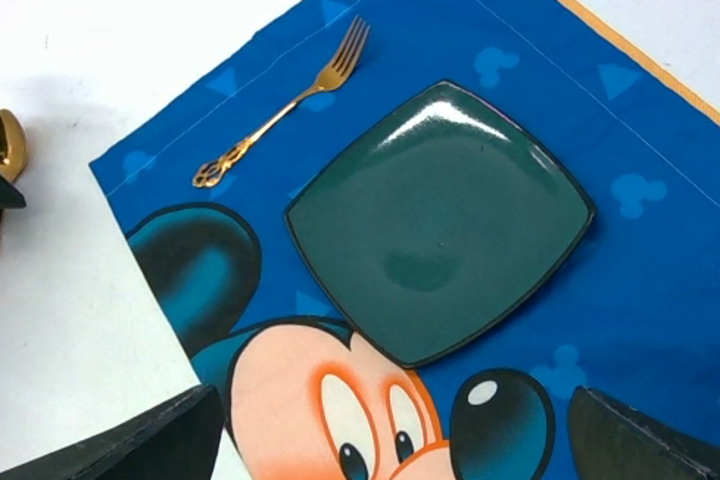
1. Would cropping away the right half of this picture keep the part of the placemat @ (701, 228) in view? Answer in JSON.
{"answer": "no"}
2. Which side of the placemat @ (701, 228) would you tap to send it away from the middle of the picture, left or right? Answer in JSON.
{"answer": "left"}
